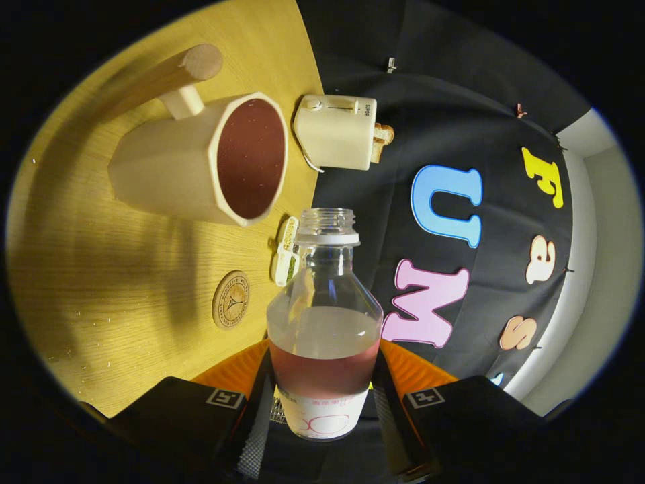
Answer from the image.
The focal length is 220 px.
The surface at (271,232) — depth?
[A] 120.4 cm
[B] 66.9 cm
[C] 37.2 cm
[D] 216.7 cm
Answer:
[C]
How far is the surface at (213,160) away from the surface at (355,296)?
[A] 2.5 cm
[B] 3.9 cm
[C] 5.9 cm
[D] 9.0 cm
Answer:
[D]
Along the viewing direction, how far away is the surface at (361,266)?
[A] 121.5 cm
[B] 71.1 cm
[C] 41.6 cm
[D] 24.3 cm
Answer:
[B]
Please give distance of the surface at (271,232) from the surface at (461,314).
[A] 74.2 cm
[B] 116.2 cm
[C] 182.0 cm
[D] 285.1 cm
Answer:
[A]
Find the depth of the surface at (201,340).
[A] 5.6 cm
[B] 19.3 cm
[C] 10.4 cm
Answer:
[B]
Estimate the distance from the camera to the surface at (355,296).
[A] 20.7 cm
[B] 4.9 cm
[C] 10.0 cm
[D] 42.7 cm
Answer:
[C]
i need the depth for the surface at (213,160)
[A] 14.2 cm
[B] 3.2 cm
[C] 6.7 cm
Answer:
[C]
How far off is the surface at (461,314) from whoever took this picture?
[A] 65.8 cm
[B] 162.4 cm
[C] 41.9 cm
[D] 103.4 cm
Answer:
[A]
